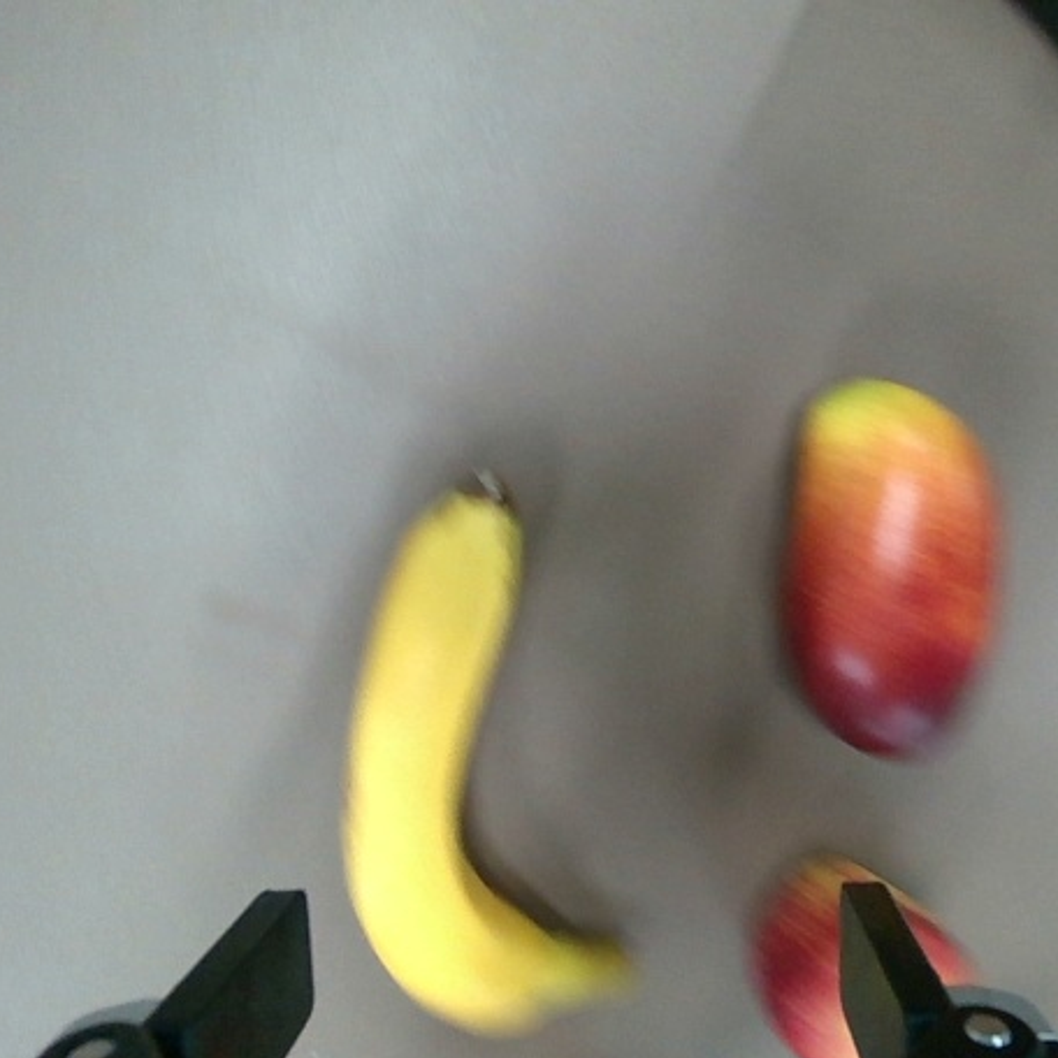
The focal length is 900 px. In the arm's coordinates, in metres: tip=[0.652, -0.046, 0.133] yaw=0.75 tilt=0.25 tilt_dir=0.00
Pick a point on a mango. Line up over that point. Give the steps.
Mango: at (892, 571)
Spot straight below the gripper: (526, 646)
Gap right in the image ≈ 0.104 m
Gap up in the image ≈ 0.031 m
Image right, in the arm's axes = (cos(yaw), sin(yaw)) = (cos(0.75), sin(0.75)) = (0.732, 0.682)
Image up, in the arm's axes = (-sin(yaw), cos(yaw)) = (-0.682, 0.732)
Move = gap right × image right + gap up × image up = 0.104 × (0.732, 0.682) + 0.031 × (-0.682, 0.732) = (0.055, 0.094) m
Goal = tip + move = (0.652, -0.046) + (0.055, 0.094) = (0.707, 0.048) m
Distance to move = √(0.055² + 0.094²) = 0.109 m
Lined up to begin with (within 0.02 m)? 0.109 ≥ 0.02, so no
